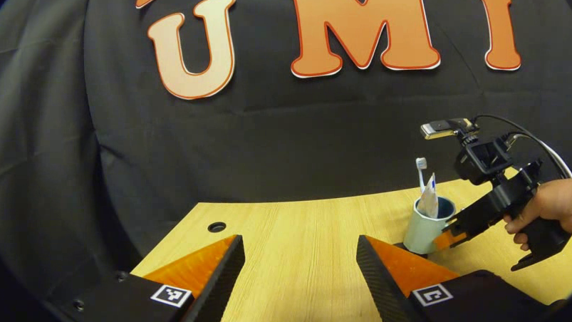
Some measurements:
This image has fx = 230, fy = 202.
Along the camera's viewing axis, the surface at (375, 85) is 510mm out.
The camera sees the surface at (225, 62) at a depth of 539mm.
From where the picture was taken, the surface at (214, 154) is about 689mm away.
